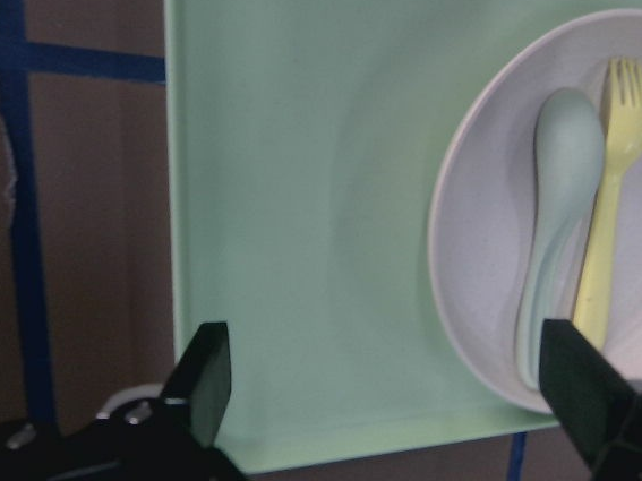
<question>How far are the pincers' tips from the fork?</question>
<answer>~178 mm</answer>
<question>What is the up/down distance the TCP must travel in the tool frame to align with the plate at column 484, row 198?</question>
<answer>Up: 23 mm</answer>
<question>how much do we translate the arm in the plane perpendicular to the gripper's axis to target the spoon at column 568, row 132</question>
<answer>Right: 89 mm, up: 54 mm</answer>
<question>Tell me whether the jaws would still fall short of the plate once pushed 70 mm along their axis. True or false?</question>
<answer>True</answer>
<question>Robot, how far forward along the tool axis is the tray at column 330, row 61 from your fingertips?</question>
<answer>~79 mm</answer>
<question>Gripper pointing at the tray at column 330, row 61 with under 42 mm of offset from its axis? True or false?</question>
<answer>False</answer>
<question>Ignoring left-right and up-down, how far ahead of the fingers along the approach axis is the spoon at column 568, row 132?</question>
<answer>~101 mm</answer>
